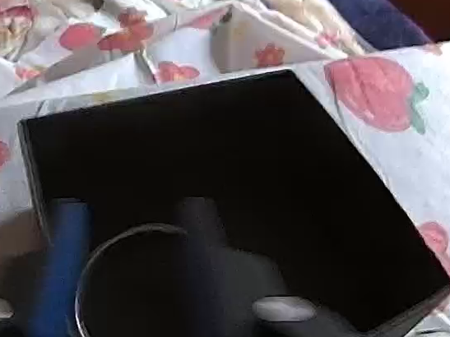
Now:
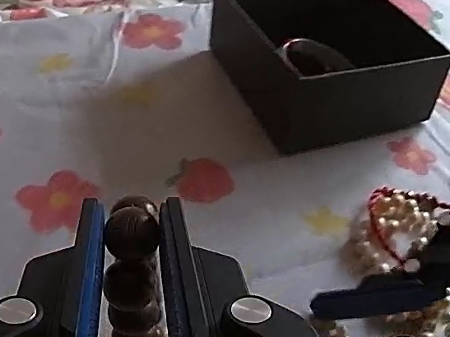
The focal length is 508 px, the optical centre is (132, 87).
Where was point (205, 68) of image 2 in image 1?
[20, 249]
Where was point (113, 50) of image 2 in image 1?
out of view
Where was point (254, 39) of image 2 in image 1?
hidden
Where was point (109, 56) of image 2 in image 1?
out of view
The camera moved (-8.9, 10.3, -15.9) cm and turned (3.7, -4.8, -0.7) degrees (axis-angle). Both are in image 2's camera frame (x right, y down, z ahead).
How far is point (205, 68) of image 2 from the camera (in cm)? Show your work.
Match in image 1: (20, 249)
Lens distortion: too large to triangulate
Depth by eye ≈ 37.2 cm
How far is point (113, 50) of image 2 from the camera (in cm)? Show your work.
Match in image 1: out of view, so can't triangulate
Depth by eye ≈ 39.1 cm
